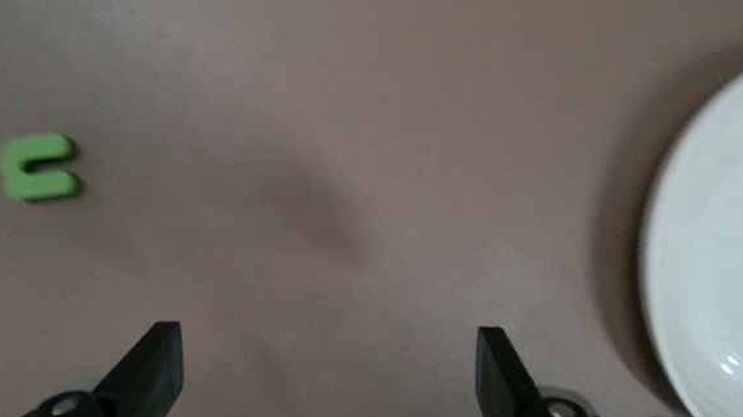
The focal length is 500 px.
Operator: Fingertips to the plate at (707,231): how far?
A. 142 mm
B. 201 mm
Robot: B.
